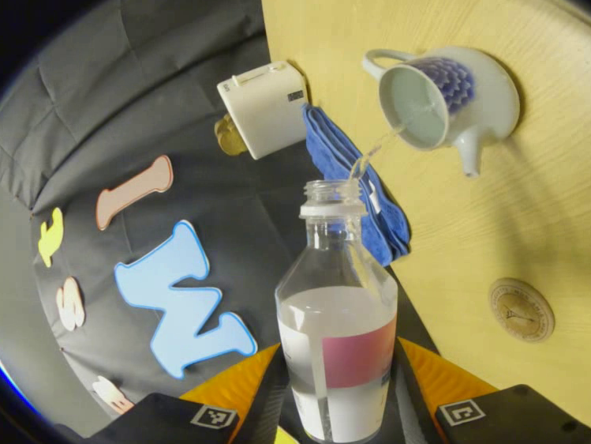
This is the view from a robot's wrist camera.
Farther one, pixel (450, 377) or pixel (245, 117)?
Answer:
Given pixel (450, 377) and pixel (245, 117), the farther one from the lens is pixel (245, 117).
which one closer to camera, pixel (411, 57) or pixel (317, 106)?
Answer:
In the depth comparison of pixel (411, 57) and pixel (317, 106), the closer one is pixel (411, 57).
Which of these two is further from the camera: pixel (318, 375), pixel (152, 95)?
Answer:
Checking pixel (318, 375) against pixel (152, 95), the farther from the camera turns out to be pixel (152, 95).
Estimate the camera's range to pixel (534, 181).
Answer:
Seen from the camera, pixel (534, 181) lies at a depth of 12.2cm.
